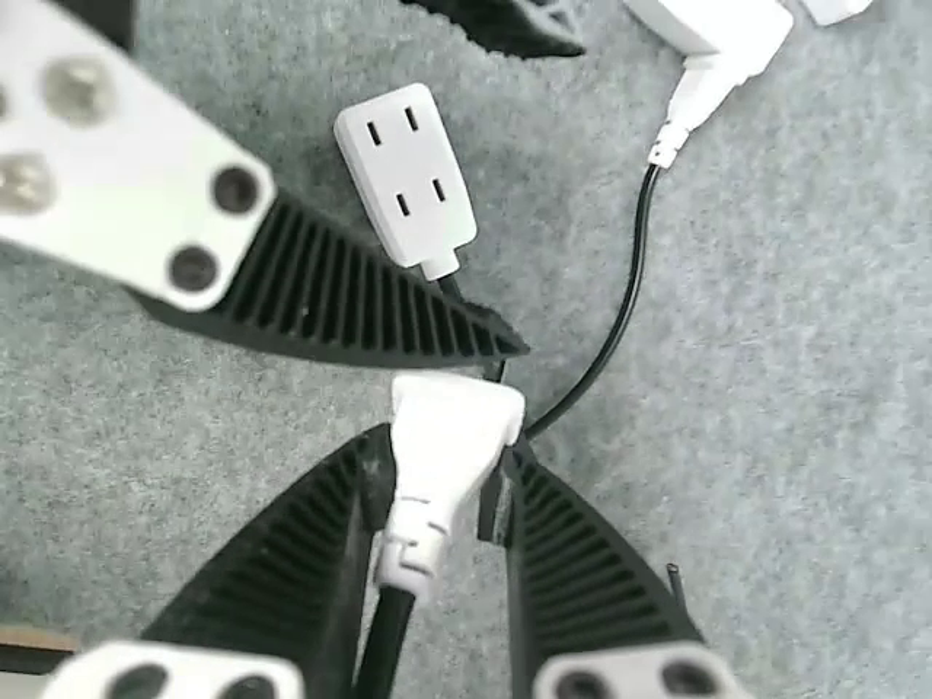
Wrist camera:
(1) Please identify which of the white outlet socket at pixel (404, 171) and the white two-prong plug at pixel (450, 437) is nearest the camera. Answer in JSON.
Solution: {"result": "white two-prong plug"}
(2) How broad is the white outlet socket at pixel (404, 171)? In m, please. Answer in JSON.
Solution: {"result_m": 0.031}
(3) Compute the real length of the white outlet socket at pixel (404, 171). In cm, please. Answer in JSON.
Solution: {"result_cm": 5.7}
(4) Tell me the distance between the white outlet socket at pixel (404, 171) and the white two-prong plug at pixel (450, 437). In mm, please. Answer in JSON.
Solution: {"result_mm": 108}
